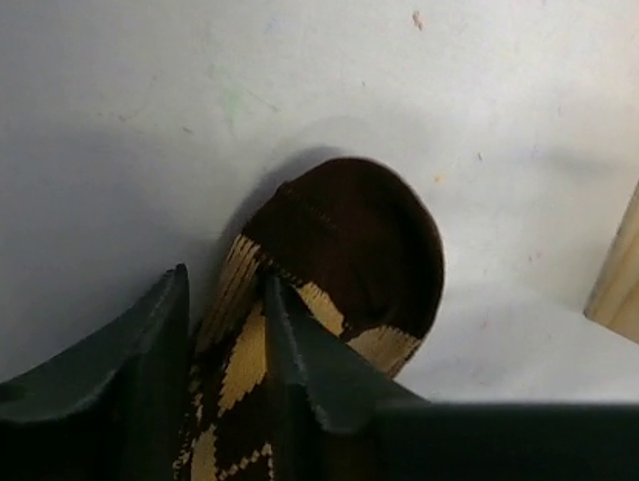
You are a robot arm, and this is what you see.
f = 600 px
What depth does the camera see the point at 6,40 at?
10.2 centimetres
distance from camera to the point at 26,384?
7.6 centimetres
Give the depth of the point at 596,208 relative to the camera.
30.3 centimetres
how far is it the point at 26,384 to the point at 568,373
35.0 centimetres
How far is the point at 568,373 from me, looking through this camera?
37.0 centimetres
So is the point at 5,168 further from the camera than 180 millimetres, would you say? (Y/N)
N
